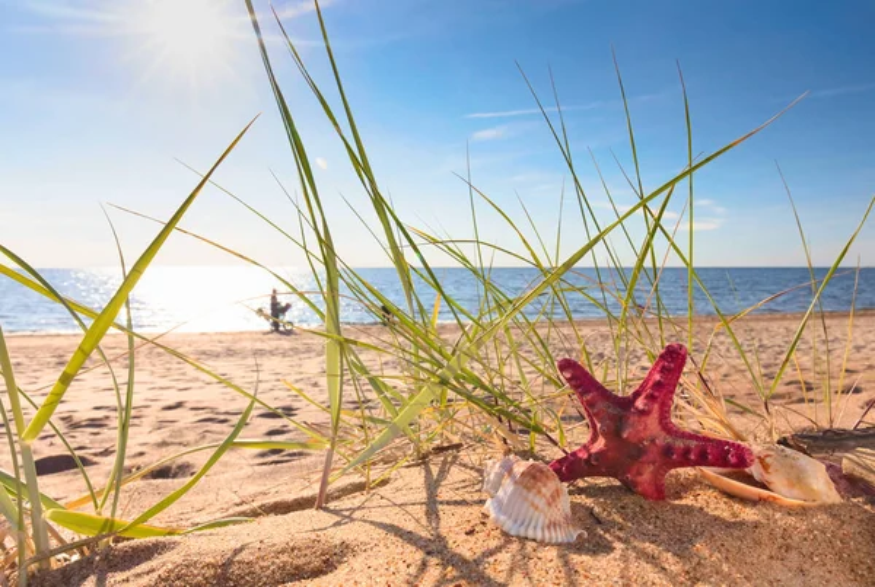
Query: Determine whether the red starfish is wider than 20 centimetres.
Result: no
Query: Could you work out the distance between the red starfish at (x=640, y=431) and the green grass blade at (x=115, y=306)? Tell me briefly.
Result: The distance is about 28.0 centimetres.
